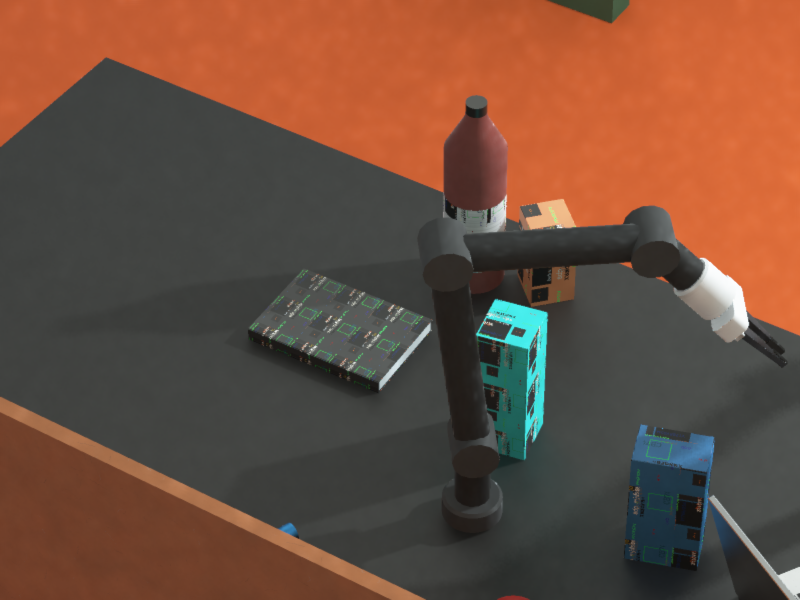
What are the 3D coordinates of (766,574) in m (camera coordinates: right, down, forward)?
(0.427, 0.320, 3.018)

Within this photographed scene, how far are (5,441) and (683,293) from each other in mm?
832

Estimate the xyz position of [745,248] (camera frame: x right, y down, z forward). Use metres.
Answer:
(0.684, -0.102, 5.122)

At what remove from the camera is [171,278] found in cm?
370.5

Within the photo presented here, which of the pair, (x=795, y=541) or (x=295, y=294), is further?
(x=295, y=294)

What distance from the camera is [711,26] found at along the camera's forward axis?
222.90 inches

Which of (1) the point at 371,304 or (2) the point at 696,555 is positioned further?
(1) the point at 371,304

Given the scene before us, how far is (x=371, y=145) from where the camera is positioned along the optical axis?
5.37 m

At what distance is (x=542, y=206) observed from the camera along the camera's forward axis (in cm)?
361.4

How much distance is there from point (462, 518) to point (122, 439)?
48.5cm

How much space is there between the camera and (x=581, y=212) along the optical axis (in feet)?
17.08

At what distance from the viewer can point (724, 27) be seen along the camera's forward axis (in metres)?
5.66

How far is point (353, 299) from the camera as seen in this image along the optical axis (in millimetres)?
3639

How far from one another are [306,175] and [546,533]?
2.605 feet

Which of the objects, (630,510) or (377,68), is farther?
(377,68)

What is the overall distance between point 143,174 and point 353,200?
322 mm

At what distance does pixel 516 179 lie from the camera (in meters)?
5.28
